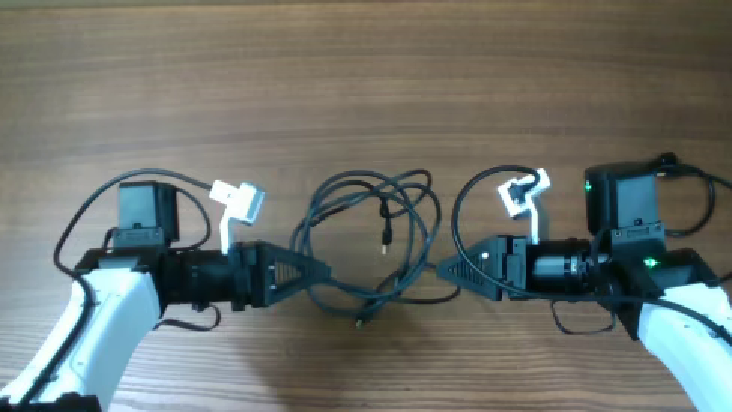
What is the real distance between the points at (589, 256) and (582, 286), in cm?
3.2
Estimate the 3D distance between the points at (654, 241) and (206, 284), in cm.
43.6
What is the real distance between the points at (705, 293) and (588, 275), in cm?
13.8
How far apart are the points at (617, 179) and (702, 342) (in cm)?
17.2
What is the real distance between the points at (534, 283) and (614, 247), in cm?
9.3
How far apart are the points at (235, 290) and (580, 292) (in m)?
0.344
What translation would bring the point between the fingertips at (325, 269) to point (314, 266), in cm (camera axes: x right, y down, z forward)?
-1.1, -0.3, -0.8
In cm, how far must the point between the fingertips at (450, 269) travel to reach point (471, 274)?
3.4
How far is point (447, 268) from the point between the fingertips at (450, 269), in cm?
3.6
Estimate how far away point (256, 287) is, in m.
0.710
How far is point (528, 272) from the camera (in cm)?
67.4
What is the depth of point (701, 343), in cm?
51.6
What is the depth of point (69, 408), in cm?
43.3
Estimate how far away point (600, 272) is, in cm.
62.2
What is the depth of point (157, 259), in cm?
62.5
